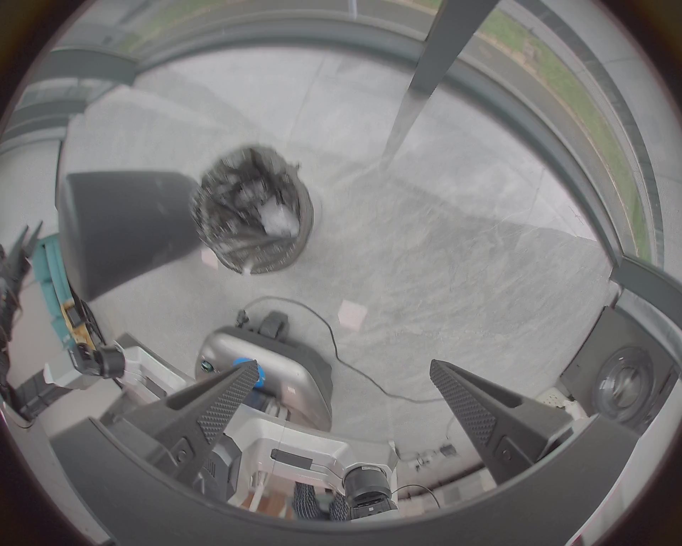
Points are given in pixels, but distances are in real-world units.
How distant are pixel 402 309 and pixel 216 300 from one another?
0.73 metres

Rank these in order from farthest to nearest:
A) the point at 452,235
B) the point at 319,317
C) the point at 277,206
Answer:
the point at 319,317 → the point at 452,235 → the point at 277,206

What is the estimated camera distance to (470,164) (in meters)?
0.42

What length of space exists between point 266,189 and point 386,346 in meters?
0.64

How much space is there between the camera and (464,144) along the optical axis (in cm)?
40.1

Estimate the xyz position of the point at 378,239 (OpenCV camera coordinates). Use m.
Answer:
(0.110, -0.099, 0.530)

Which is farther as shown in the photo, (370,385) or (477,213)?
(370,385)

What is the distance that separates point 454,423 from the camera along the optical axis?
83.0 cm

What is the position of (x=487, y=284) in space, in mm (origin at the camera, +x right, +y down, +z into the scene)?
(510, 38, 536)

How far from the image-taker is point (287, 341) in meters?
0.70

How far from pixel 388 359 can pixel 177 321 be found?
1070mm

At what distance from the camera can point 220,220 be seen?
33.1 centimetres

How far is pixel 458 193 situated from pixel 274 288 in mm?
663

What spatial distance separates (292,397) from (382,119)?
815 mm

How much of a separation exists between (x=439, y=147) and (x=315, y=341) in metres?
0.77

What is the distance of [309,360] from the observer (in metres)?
0.50

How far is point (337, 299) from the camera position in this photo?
2.003ft

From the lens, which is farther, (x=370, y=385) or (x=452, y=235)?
(x=370, y=385)

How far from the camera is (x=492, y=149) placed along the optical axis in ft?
1.27

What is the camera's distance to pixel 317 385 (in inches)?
18.78

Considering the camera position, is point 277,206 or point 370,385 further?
point 370,385

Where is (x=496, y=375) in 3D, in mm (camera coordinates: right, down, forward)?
(773, 505, 671)

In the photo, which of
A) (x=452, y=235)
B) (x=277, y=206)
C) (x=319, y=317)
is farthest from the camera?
(x=319, y=317)
